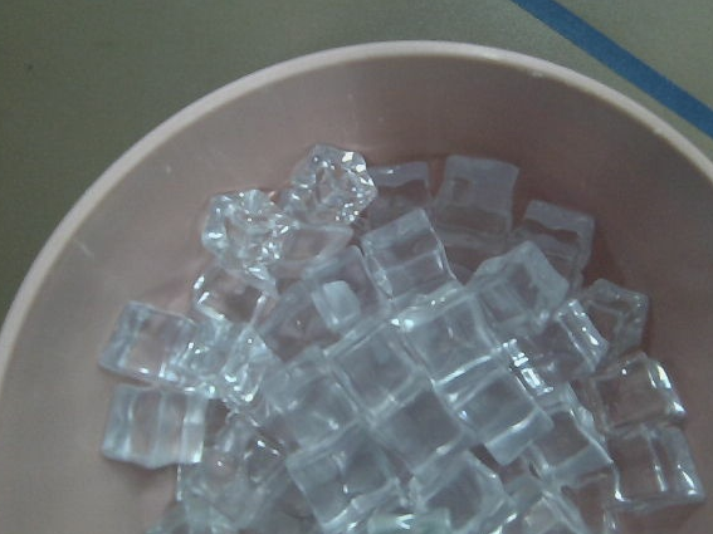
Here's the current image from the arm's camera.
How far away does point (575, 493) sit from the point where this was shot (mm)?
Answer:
181 millimeters.
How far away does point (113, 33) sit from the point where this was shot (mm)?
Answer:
224 millimeters.
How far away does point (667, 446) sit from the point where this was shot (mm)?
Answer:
181 millimeters.
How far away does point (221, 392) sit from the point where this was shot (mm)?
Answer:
172 millimeters.
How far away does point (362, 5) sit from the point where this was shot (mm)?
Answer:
229 millimeters.
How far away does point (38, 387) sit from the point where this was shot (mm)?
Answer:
142 millimeters.
